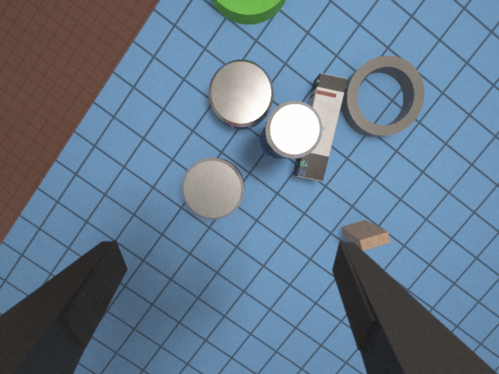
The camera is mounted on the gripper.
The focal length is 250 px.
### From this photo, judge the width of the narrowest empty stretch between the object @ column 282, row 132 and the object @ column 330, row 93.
0.2 inches

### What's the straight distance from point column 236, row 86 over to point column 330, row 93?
4.8 inches

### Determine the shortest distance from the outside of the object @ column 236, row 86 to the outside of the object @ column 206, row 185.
1.8 inches

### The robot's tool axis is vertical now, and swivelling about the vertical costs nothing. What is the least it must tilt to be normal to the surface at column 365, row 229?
90°

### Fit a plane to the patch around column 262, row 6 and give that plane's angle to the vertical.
89°

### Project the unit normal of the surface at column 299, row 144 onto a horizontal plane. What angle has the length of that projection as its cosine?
90°

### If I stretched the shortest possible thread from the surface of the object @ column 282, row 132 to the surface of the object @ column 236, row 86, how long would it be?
0.3 inches

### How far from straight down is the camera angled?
6°

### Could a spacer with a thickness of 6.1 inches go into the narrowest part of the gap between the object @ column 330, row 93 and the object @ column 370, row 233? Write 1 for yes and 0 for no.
0

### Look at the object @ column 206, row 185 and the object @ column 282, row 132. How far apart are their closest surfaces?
1.7 inches

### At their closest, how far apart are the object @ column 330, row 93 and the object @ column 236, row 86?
2.0 inches

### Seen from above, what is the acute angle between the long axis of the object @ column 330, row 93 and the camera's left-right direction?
78°

